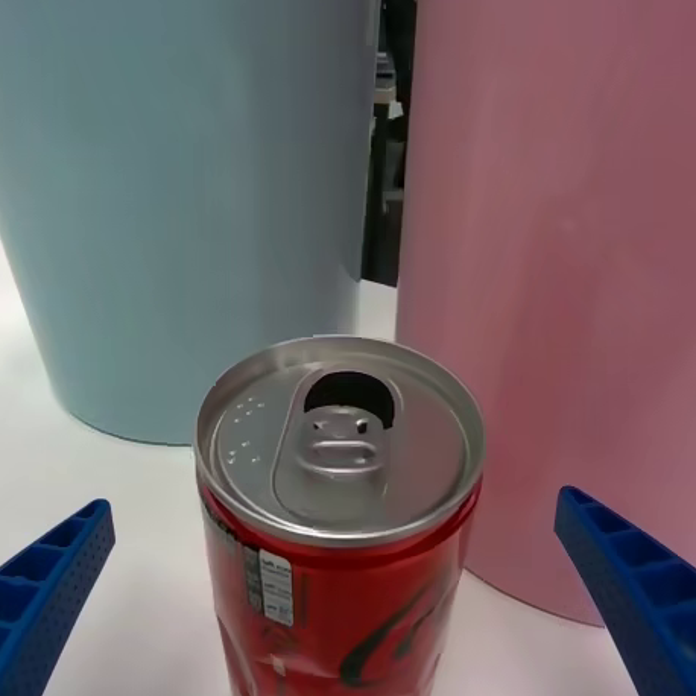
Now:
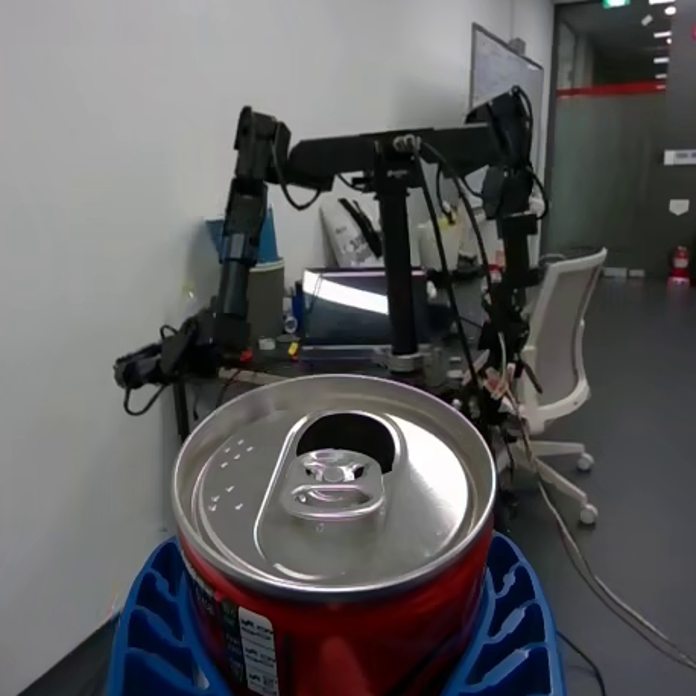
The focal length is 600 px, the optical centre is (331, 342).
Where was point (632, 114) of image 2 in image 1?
out of view
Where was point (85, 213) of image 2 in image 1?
out of view
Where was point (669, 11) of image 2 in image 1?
out of view
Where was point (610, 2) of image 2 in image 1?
out of view
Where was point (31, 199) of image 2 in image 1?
out of view
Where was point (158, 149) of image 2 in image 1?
out of view
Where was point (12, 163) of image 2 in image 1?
out of view
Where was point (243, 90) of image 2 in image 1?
out of view
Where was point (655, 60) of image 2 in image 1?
out of view
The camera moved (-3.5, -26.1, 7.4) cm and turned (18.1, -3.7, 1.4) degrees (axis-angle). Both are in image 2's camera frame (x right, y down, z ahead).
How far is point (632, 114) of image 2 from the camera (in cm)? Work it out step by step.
Same point in image 1: out of view, so can't triangulate
Estimated depth: about 592.7 cm
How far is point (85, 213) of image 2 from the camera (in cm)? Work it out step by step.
Same point in image 1: out of view, so can't triangulate
Estimated depth: about 139.8 cm
